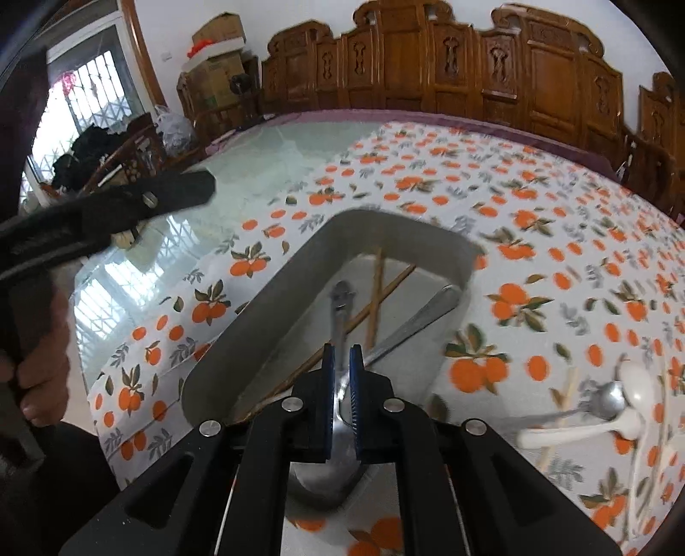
the camera and point x=448, y=258 more than 10 inches apart? Format: JSON
=> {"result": false}
the camera and point x=348, y=296 more than 6 inches apart? Format: JSON
=> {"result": true}
the camera and point x=220, y=253 more than 30 inches apart? Format: JSON
=> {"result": false}
the camera and point x=502, y=121 more than 20 inches apart? Format: JSON
=> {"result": true}
the camera and point x=164, y=225 more than 30 inches apart? Format: JSON
=> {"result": false}
the camera and point x=280, y=245 more than 4.8 inches apart? Format: JSON
=> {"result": true}
